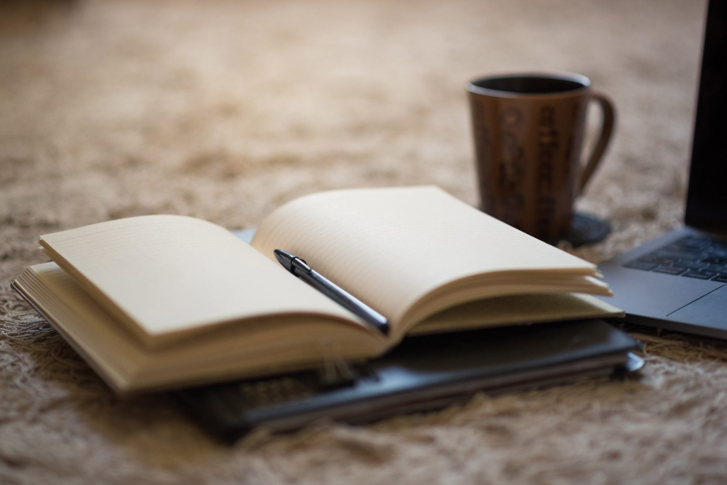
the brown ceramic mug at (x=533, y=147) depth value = 26 in.
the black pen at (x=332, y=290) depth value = 20 in.
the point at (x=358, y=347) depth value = 18 in.
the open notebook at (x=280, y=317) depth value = 18 in.
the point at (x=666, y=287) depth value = 22 in.
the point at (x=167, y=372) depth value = 17 in.
